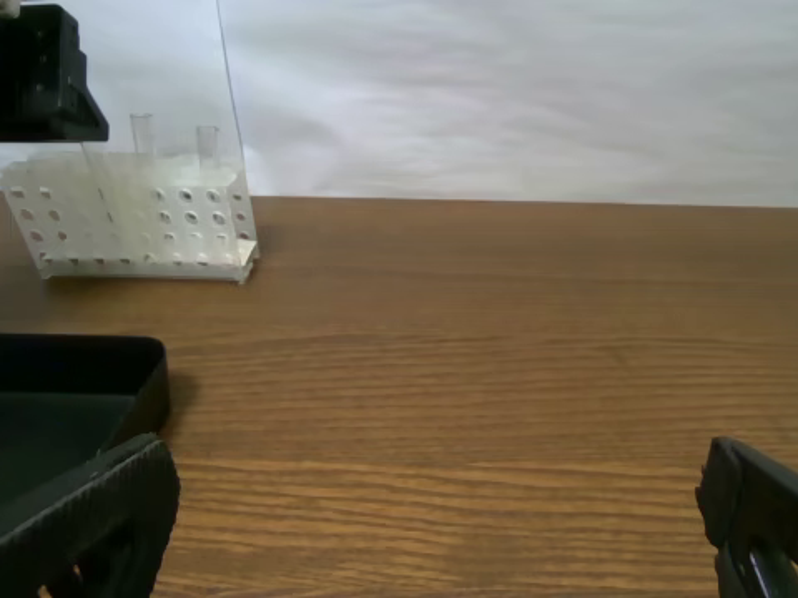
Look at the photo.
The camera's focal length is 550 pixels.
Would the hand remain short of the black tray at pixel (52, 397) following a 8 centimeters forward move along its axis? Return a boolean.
True

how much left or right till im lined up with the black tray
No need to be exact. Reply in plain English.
The sideways correction needed to align the end effector with the black tray is 25 centimeters left.

